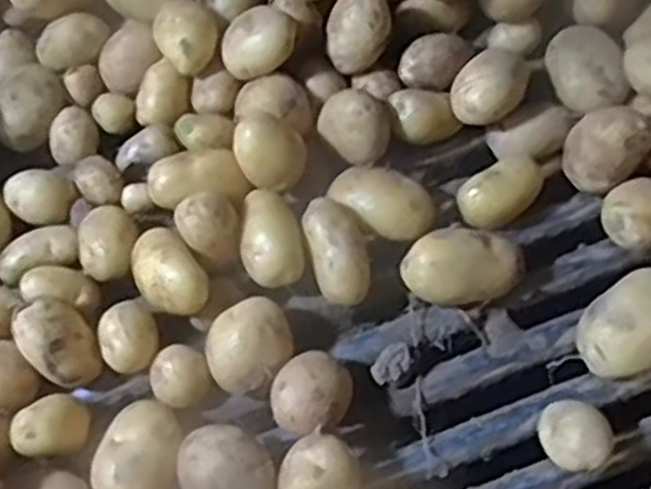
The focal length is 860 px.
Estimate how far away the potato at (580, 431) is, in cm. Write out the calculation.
Edge pixels: (537, 435), (614, 435)
True size ≈ 3.6 cm
Size in pixels = 614 - 537 = 77 px
Distance from the camera = focal length * true size / size in pixels = 860 * 3.6 / 77 = 40.2 cm
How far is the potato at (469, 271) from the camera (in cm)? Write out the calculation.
Edge pixels: (399, 266), (523, 266)
True size ≈ 6.4 cm
Size in pixels = 523 - 399 = 124 px
Distance from the camera = focal length * true size / size in pixels = 860 * 6.4 / 124 = 44.4 cm
